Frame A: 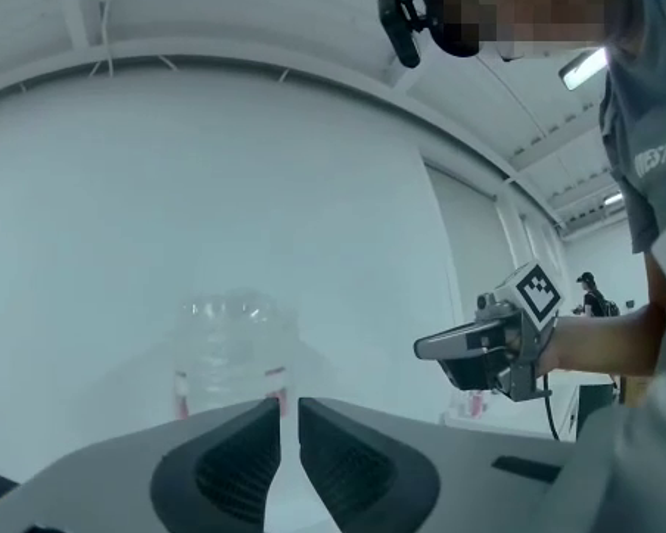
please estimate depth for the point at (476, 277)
Approx. 152.1 centimeters.
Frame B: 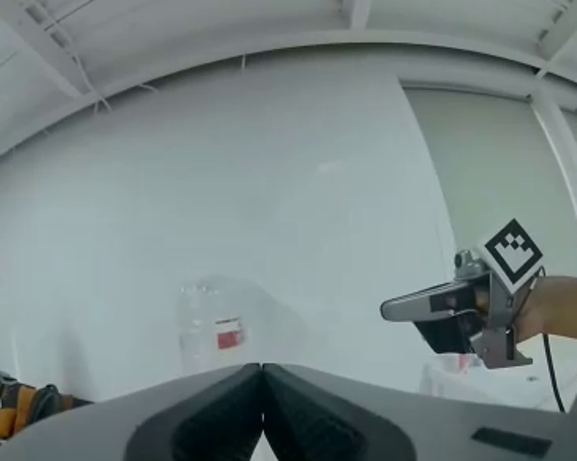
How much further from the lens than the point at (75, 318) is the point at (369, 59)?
Approx. 31.4 centimeters.
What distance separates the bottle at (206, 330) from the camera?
Approx. 70.1 centimeters.
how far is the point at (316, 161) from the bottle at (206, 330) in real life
Approx. 90.8 centimeters.
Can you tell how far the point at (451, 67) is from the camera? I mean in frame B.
Approx. 131.4 centimeters.
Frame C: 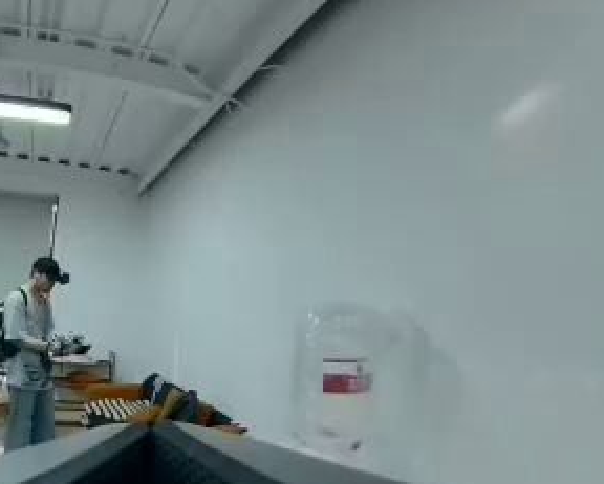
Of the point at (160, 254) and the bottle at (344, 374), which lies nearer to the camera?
The bottle at (344, 374).
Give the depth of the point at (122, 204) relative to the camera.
Approx. 308.3 centimeters.
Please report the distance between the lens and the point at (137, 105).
Approx. 205.1 centimeters.
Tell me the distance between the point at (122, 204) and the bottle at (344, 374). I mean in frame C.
Approx. 310.6 centimeters.
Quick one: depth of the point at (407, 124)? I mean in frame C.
Approx. 115.4 centimeters.
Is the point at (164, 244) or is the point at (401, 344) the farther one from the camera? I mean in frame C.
The point at (164, 244).
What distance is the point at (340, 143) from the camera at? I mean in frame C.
Approx. 137.7 centimeters.
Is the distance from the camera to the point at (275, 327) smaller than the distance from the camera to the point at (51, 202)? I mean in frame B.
Yes.
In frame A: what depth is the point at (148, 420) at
Approx. 40.5 centimeters.
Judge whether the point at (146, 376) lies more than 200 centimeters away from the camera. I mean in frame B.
No.
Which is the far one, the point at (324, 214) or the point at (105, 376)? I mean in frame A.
The point at (324, 214).
